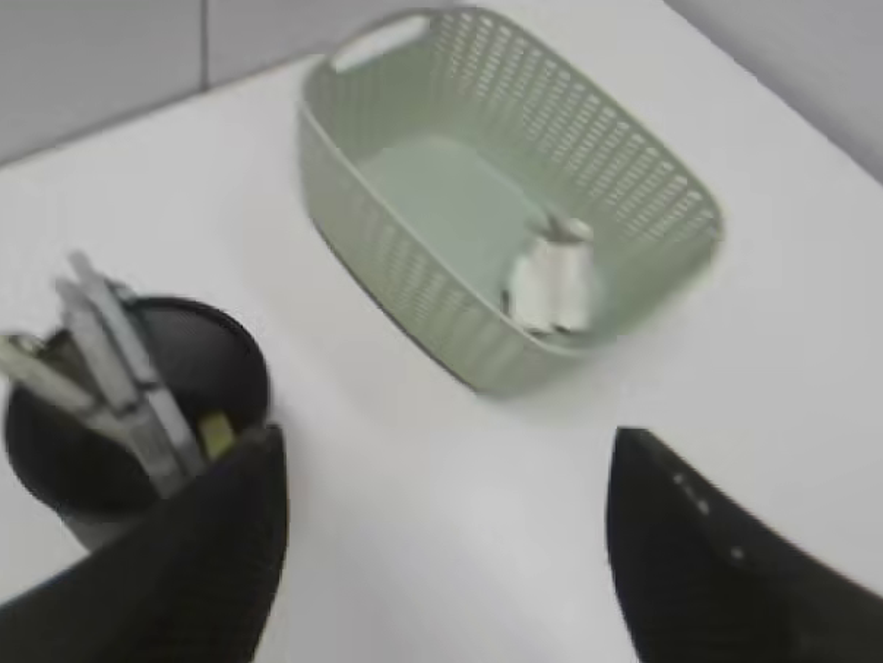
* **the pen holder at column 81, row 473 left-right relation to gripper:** left
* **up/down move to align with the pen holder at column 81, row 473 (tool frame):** down by 0.079 m
